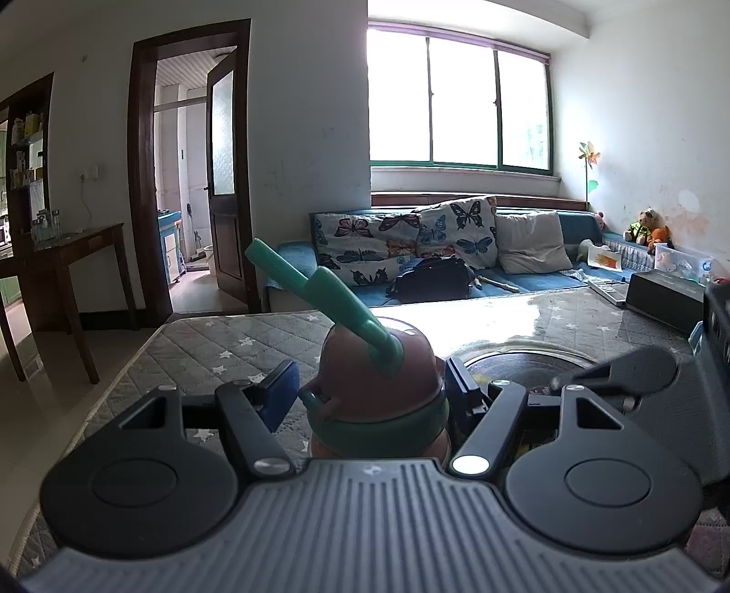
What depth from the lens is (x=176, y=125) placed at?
11.795 ft

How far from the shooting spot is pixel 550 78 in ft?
9.437

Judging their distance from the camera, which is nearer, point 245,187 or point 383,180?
point 245,187

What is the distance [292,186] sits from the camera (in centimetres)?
215.0

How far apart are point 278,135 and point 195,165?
2.634 meters

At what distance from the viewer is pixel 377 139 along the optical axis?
9.560ft

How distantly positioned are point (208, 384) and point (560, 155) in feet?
12.370

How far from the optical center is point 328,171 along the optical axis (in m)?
2.164

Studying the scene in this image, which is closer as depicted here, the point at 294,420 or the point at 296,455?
the point at 296,455

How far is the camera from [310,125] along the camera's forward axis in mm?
2055

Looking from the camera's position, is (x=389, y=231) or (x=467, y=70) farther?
(x=467, y=70)

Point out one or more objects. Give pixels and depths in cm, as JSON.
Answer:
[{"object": "counter", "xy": [219, 346], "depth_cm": 55.1}]

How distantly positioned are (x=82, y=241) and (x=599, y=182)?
4.073 meters

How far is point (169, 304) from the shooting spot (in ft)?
8.206

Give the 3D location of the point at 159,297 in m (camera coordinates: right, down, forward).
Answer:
(-1.701, 0.075, 2.348)

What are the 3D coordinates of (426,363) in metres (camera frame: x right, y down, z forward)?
(0.020, 0.028, 0.125)

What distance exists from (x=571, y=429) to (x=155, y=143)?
16.052ft

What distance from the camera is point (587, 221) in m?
2.481
